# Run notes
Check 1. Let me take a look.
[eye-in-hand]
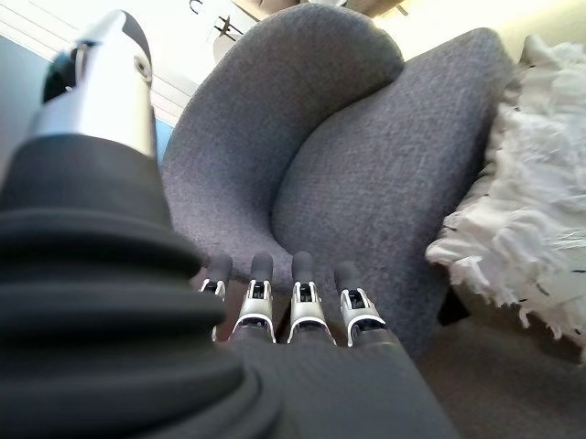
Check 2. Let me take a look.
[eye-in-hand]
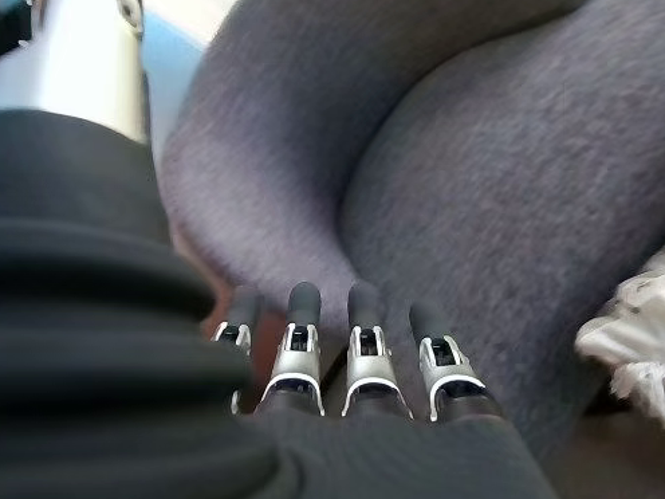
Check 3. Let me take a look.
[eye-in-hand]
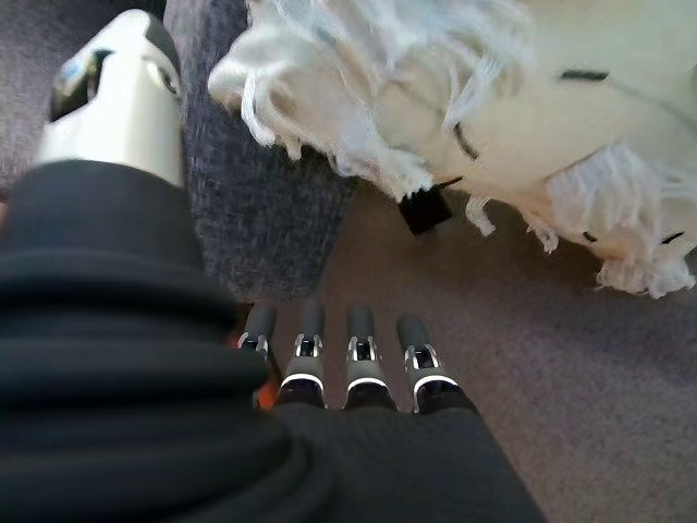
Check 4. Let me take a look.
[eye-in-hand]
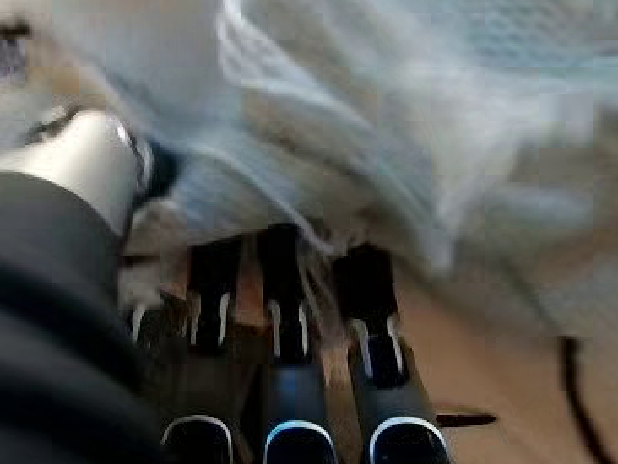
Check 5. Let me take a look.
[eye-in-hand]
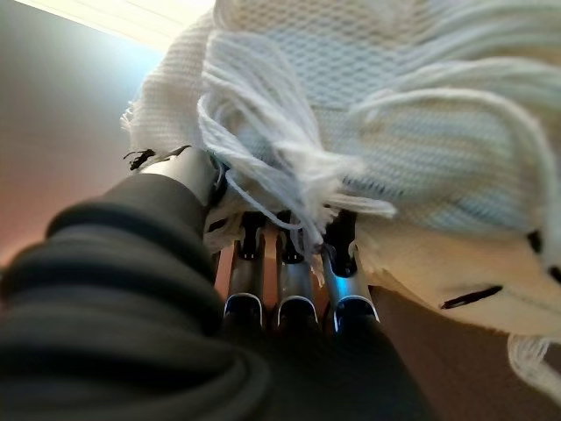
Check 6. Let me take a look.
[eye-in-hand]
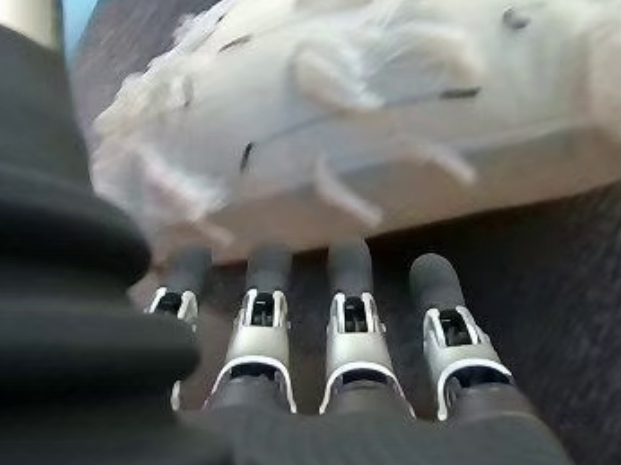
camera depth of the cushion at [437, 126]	33.7 centimeters
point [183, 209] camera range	37.9 centimeters
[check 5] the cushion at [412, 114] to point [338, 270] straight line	5.7 centimeters
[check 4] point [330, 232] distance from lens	10.4 centimeters
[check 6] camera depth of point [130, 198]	39.1 centimeters
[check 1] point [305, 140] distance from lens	97.9 centimeters
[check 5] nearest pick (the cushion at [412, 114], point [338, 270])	the cushion at [412, 114]
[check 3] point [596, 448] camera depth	31.3 centimeters
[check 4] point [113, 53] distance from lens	9.7 centimeters
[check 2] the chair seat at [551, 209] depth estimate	44.7 centimeters
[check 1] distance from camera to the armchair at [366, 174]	59.3 centimeters
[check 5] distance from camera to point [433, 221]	8.4 centimeters
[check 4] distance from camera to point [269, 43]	9.3 centimeters
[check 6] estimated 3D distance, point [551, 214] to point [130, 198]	31.8 centimeters
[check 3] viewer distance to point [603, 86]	15.4 centimeters
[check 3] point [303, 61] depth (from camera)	15.6 centimeters
